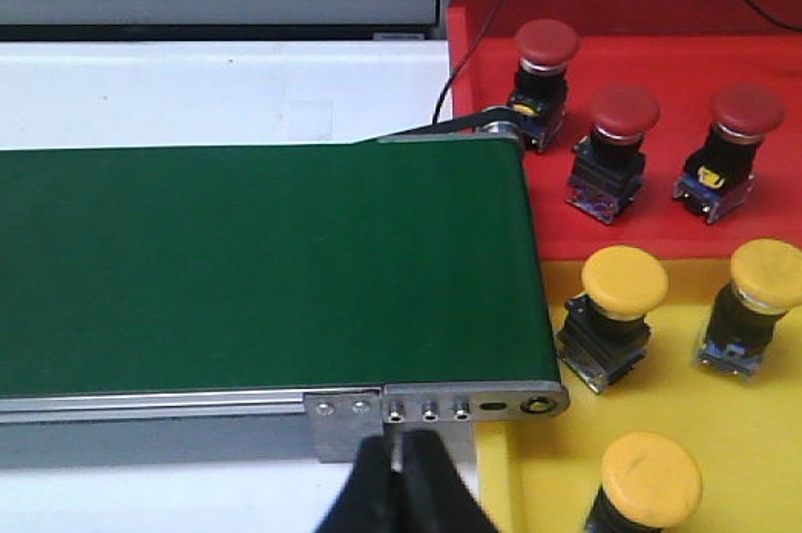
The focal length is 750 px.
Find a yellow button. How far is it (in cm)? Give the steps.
Location: (650, 477)
Endpoints: (619, 511), (682, 448)
Size in pixels = √((682 - 619)² + (511 - 448)²) = 89 px
Real size ≈ 3.5 cm
Depth = focal length × real size / size in pixels = 750 × 3.5 / 89 = 29.5 cm
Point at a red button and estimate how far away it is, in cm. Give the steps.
Location: (746, 109)
Endpoints: (712, 109), (784, 109)
Size in pixels = 784 - 712 = 72 px
Real size ≈ 3.7 cm
Depth = focal length × real size / size in pixels = 750 × 3.7 / 72 = 38.5 cm
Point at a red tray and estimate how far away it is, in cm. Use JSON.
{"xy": [677, 40], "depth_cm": 56.4}
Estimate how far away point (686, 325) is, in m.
0.42
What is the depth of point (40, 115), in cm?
53.3
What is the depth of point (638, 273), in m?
0.34
